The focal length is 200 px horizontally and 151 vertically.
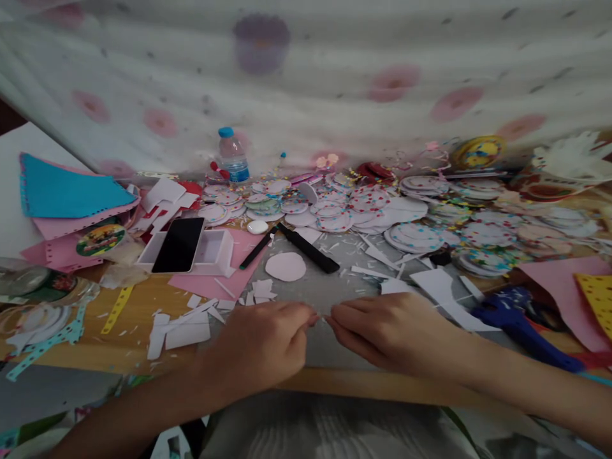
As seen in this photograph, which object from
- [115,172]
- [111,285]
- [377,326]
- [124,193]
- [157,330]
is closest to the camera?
[377,326]

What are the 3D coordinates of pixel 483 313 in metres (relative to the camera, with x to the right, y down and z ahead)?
(0.245, 0.160, 0.367)

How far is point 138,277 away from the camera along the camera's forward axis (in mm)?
346

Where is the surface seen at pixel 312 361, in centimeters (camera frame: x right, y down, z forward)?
(0.7, 25.7, 31.0)

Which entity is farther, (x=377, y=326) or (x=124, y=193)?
(x=124, y=193)

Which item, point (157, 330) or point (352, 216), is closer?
point (157, 330)

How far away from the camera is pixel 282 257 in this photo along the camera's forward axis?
416 mm

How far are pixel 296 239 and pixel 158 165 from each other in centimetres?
48.5

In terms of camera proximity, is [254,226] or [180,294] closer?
[180,294]

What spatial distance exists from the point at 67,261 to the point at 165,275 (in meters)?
0.217

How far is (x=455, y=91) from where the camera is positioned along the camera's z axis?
44.8 centimetres

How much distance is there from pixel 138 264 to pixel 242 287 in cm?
20.7

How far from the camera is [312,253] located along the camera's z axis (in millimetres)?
428

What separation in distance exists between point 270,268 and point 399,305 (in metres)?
0.247

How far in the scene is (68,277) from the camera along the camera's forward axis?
268 millimetres

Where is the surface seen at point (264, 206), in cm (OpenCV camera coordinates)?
(-10.0, -7.2, 47.1)

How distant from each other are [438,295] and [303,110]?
50.4cm

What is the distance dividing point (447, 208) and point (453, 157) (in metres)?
0.194

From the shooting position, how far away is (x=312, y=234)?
1.533 feet

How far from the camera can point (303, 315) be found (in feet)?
0.616

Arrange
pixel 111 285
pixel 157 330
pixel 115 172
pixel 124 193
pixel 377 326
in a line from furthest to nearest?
1. pixel 115 172
2. pixel 124 193
3. pixel 111 285
4. pixel 157 330
5. pixel 377 326

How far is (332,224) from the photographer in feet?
1.536

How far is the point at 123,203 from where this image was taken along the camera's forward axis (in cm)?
40.0
